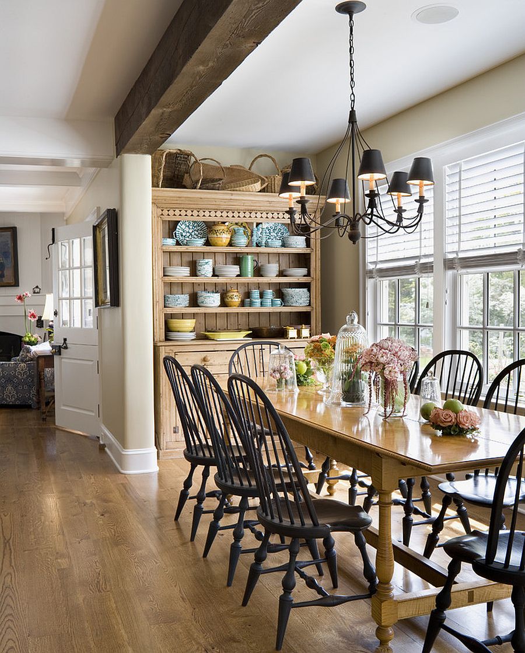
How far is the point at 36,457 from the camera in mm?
5723

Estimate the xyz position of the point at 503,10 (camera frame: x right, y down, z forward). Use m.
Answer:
(1.26, -1.65, 3.47)

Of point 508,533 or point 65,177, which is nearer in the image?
point 508,533

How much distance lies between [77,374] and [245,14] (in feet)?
15.9

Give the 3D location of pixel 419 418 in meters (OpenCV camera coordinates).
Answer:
(0.71, 0.41, 2.98)

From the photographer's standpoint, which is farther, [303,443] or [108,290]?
[108,290]

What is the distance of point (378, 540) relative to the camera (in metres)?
2.66

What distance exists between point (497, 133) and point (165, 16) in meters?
2.23

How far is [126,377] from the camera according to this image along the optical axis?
17.0 feet

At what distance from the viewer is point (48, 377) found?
855 centimetres

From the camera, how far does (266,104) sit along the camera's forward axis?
5039 mm

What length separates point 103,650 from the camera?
8.20 feet

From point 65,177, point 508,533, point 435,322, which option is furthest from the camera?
point 65,177

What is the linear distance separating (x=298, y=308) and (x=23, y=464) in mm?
2779

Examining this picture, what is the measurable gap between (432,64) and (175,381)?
8.43 ft

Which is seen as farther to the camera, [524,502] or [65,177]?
[65,177]

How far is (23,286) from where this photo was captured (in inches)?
425

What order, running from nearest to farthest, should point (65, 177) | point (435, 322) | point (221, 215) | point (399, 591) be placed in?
point (399, 591) → point (435, 322) → point (221, 215) → point (65, 177)

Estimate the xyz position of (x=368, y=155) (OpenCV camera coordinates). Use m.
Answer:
(0.52, -0.84, 3.26)

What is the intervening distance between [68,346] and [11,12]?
13.4ft

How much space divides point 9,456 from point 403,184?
4153 mm

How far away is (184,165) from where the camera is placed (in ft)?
19.5

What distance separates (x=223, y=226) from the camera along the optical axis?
237 inches
